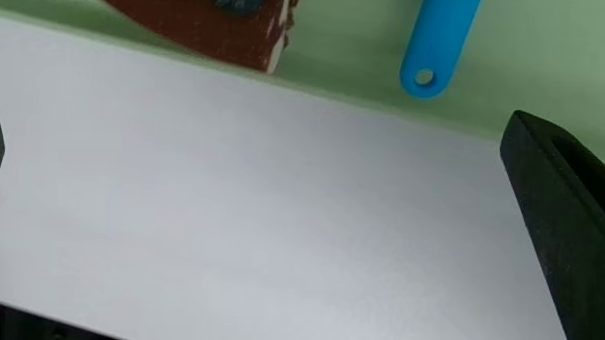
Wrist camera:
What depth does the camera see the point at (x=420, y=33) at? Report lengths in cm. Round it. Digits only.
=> 19
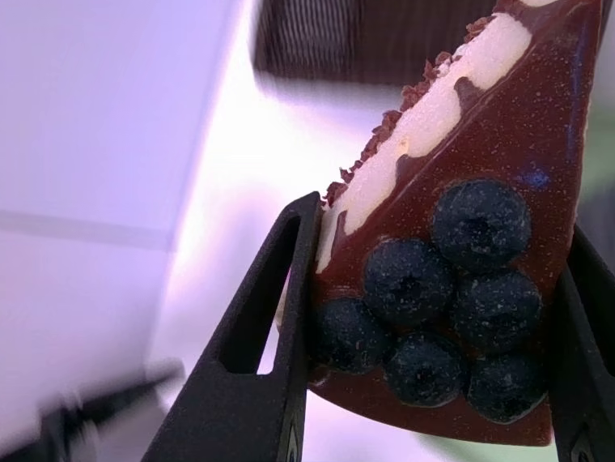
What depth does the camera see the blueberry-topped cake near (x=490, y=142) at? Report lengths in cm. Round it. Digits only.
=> 9
